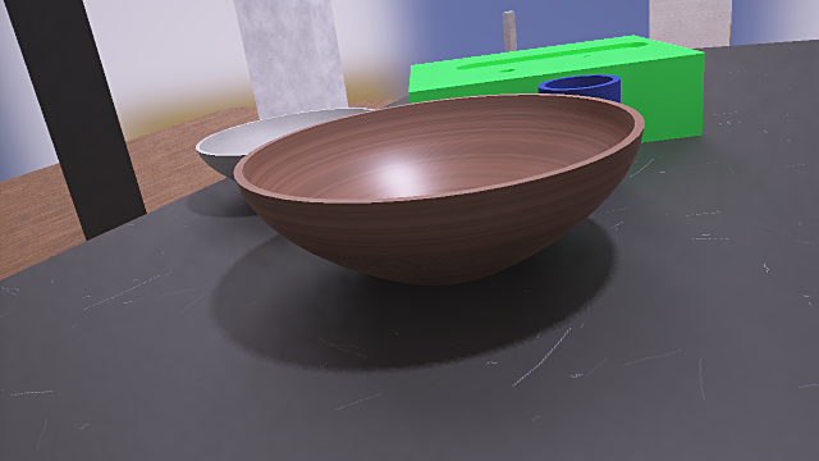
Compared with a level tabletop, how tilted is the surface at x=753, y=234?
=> 0 deg
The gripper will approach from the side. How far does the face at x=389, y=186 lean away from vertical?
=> 50 deg
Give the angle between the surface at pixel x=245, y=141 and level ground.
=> 55 deg
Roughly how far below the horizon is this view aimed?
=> 21 deg
